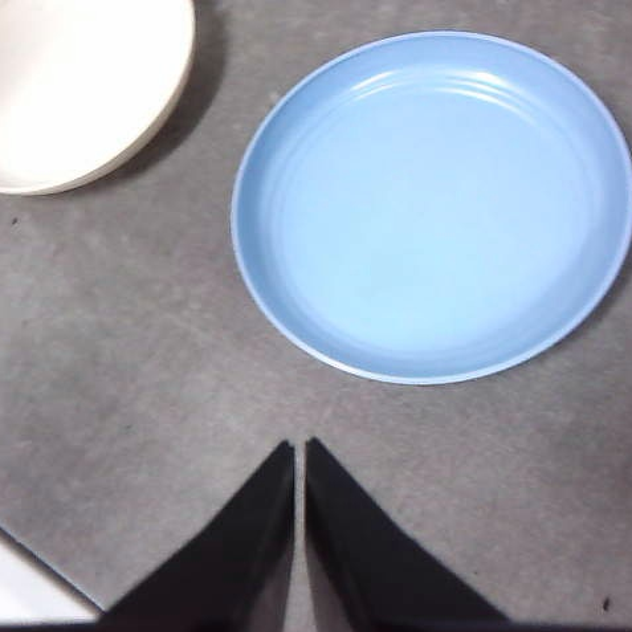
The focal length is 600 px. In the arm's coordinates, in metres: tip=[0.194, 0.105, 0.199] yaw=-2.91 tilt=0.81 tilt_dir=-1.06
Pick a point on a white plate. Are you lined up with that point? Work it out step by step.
White plate: at (60, 92)
Going straight down, the gripper lands at: (399, 523)
Error right in the picture ≈ -0.212 m
Error up in the picture ≈ 0.283 m
Picture right, in the arm's axes = (cos(yaw), sin(yaw)) = (cos(-2.91), sin(-2.91)) = (-0.973, -0.230)
Picture up, in the arm's axes = (-sin(yaw), cos(yaw)) = (0.230, -0.973)
Move = error right * picture right + error up * picture up = -0.212 * (-0.973, -0.230) + 0.283 * (0.230, -0.973) = (0.271, -0.227) m
New position = tip + move = (0.194, 0.105) + (0.271, -0.227) = (0.465, -0.122) m
Length of the move = sqrt(0.271^2 + (-0.227)^2) = 0.354 m
Lined up (within 0.02 m)? 0.354 >= 0.02, so no
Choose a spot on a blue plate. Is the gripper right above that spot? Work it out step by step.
Blue plate: at (435, 207)
Going straight down, the gripper lands at: (399, 523)
Error right in the picture ≈ 0.030 m
Error up in the picture ≈ 0.161 m
Picture right, in the arm's axes = (cos(yaw), sin(yaw)) = (cos(-2.91), sin(-2.91)) = (-0.973, -0.230)
Picture up, in the arm's axes = (-sin(yaw), cos(yaw)) = (0.230, -0.973)
Move = error right * picture right + error up * picture up = 0.030 * (-0.973, -0.230) + 0.161 * (0.230, -0.973) = (0.008, -0.164) m
New position = tip + move = (0.194, 0.105) + (0.008, -0.164) = (0.202, -0.059) m
Length of the move = sqrt(0.008^2 + (-0.164)^2) = 0.164 m
Lined up (within 0.02 m)? 0.164 >= 0.02, so no
